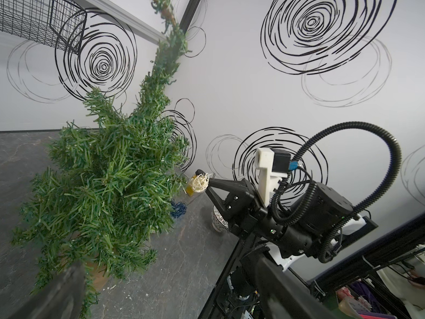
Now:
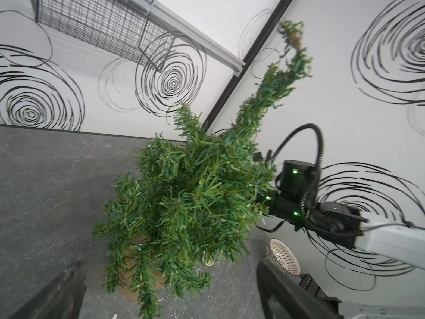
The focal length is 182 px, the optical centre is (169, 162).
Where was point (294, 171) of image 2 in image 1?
moved
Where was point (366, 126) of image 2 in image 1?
[275, 95]
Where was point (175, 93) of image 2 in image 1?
[108, 77]
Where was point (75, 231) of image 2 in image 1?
[3, 245]
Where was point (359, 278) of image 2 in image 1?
hidden
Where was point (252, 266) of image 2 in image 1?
[201, 233]
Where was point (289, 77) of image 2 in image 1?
[173, 53]
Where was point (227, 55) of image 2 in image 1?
[154, 33]
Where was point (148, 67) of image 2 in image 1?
[68, 50]
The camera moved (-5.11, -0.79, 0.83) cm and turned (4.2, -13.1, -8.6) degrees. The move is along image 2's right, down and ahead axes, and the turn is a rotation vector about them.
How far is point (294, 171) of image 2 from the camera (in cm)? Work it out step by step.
Same point in image 1: it moved, so can't triangulate
Depth ≈ 37.3 cm
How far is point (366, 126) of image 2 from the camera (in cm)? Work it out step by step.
Same point in image 1: (275, 95)
Lens distortion: small
With the camera's turn undone = (275, 95) rotated by (-4.2, 13.1, 8.6) degrees = (347, 121)
Disparity in x = 347 - 366 = -19 px
Pixels from centre = 347 - 169 = 178 px
Depth = (focal length * move right - pixels from centre * move ahead) / disparity = (182 * (-5.11) - 178 * 0.83) / (-19) = (-930.02 - 147.74) / (-19) = -1077.76 / (-19) = 56.7 cm
